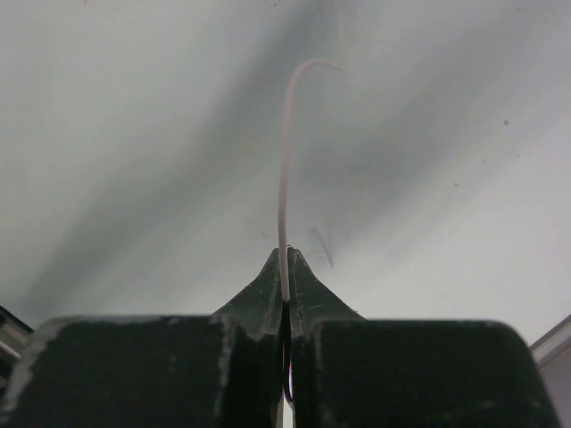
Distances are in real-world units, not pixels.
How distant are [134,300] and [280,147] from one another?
153 millimetres

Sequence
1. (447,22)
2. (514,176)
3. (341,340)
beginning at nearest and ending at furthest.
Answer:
(341,340), (447,22), (514,176)

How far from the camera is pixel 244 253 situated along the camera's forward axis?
244 mm

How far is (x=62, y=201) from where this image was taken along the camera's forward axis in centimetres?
23.6

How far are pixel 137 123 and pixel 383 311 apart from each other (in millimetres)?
213

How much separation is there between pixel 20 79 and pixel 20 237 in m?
0.106

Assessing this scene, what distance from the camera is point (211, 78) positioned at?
21.7 cm

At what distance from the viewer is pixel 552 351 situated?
267 millimetres

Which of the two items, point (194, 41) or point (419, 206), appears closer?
point (194, 41)

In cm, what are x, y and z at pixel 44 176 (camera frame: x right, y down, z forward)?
(-16.5, -2.6, 23.2)

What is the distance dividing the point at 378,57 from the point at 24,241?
27.0 cm

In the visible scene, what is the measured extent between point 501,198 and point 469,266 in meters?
0.052

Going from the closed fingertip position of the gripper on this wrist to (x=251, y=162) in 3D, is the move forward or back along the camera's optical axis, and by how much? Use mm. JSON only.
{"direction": "forward", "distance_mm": 80}

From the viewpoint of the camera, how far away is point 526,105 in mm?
220

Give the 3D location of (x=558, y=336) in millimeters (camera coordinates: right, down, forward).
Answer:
(204, 91, 262)

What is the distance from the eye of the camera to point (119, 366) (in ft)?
0.104

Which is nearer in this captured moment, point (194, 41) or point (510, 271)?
point (194, 41)

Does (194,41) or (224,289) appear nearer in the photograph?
(194,41)

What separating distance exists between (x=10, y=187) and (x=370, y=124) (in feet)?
0.804

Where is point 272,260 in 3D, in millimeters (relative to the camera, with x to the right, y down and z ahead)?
(-6, 16, 126)

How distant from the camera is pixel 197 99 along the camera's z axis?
220mm

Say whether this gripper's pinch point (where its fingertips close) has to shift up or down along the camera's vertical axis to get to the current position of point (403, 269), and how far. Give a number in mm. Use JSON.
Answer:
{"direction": "down", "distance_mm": 21}

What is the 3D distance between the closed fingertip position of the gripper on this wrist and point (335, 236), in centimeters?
9.7

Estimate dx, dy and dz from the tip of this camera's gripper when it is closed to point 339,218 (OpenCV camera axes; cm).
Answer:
(3.5, -1.5, 8.9)

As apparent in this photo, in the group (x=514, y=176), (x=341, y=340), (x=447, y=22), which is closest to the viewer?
(x=341, y=340)

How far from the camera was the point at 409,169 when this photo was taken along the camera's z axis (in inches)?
9.05

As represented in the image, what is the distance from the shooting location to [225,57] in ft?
0.701
